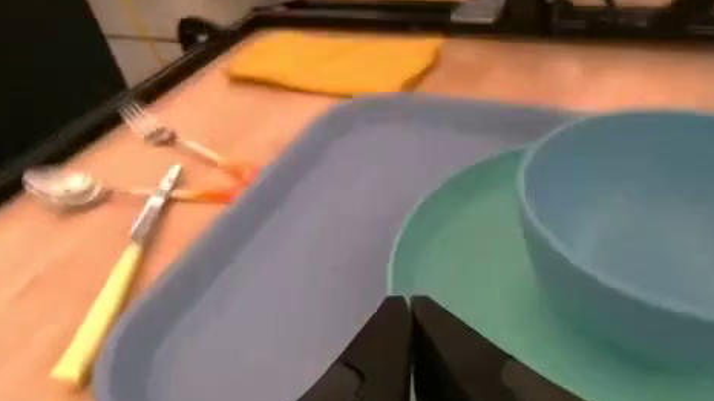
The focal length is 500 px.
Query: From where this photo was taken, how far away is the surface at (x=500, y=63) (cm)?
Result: 52.9 centimetres
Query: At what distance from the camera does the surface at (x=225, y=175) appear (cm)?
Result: 43.0 centimetres
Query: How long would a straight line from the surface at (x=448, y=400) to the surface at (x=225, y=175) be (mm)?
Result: 382 millimetres
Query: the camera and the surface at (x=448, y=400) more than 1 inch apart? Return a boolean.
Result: true
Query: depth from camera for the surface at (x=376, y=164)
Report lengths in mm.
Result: 412 millimetres
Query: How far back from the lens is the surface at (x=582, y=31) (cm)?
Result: 54.0 centimetres
